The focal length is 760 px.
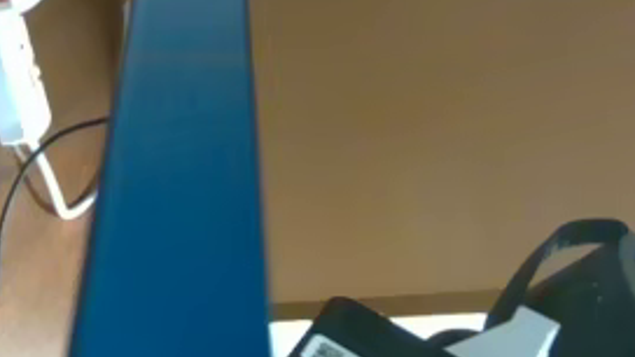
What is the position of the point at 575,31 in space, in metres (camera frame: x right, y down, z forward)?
(0.289, -0.168, 0.905)

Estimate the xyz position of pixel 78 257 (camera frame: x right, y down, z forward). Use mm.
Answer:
(-222, 74, 680)

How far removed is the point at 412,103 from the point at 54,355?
20.49 inches

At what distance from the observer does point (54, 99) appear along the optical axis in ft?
2.211

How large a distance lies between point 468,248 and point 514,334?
2.636 ft

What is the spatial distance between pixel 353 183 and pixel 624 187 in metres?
0.322

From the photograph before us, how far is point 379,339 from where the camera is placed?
19.5cm

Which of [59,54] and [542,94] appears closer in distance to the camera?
[59,54]

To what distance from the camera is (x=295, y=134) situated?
0.949 meters

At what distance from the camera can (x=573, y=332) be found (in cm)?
25.8

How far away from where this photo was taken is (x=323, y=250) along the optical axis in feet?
3.289

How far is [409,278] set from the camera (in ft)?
3.303

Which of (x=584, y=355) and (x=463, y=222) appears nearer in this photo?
(x=584, y=355)

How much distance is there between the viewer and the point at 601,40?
2.979ft

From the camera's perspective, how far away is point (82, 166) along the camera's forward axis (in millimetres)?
722

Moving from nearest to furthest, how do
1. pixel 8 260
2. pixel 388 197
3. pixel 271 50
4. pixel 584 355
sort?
pixel 584 355
pixel 8 260
pixel 271 50
pixel 388 197

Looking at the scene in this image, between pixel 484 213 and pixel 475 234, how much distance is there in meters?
0.030

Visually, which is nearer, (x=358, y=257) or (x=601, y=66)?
(x=601, y=66)

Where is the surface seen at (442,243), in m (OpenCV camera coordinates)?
(0.154, 0.082, 0.996)

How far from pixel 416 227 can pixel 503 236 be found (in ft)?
0.350

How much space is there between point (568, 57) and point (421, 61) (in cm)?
16.5

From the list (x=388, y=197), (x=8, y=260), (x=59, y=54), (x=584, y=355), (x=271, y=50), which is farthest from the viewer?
(x=388, y=197)

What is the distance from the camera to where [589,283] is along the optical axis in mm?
260
